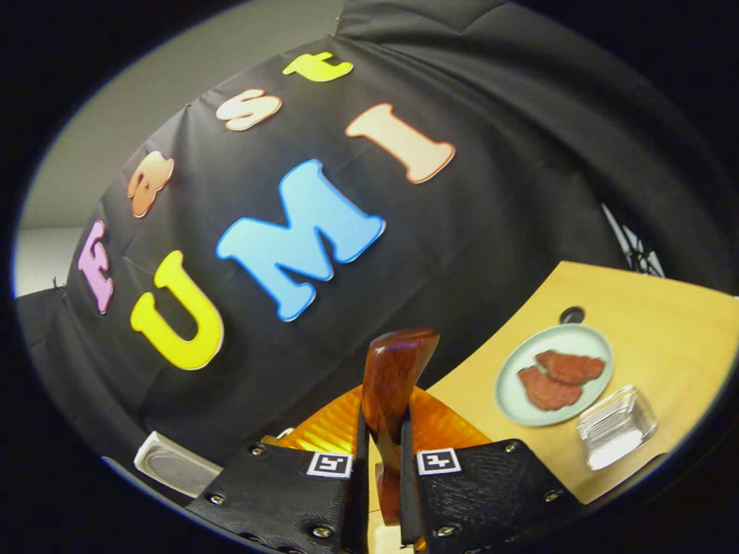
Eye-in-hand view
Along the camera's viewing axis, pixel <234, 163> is 54.7cm out.
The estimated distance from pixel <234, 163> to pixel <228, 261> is 31.5cm.
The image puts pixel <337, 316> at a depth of 55.8cm.
